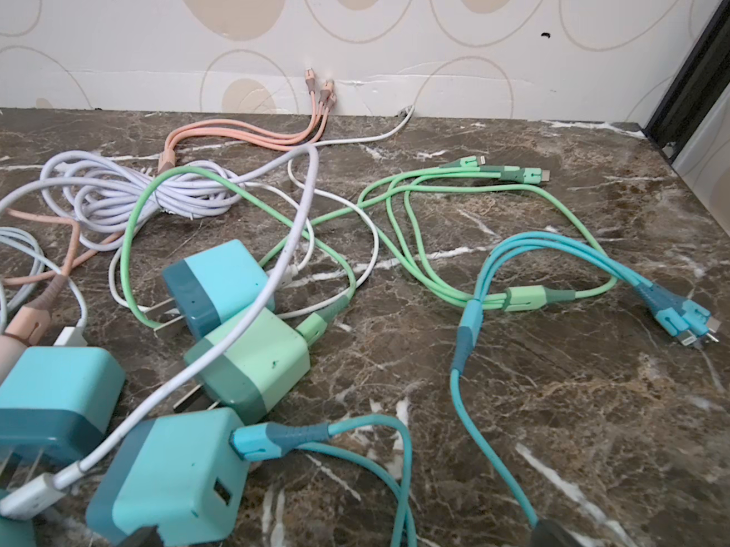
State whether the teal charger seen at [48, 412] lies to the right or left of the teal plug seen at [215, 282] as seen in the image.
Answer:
left
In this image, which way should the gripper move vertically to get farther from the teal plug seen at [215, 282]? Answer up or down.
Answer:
down
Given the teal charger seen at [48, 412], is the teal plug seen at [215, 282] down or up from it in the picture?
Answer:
up
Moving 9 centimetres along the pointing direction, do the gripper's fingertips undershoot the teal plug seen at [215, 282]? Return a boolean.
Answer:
true
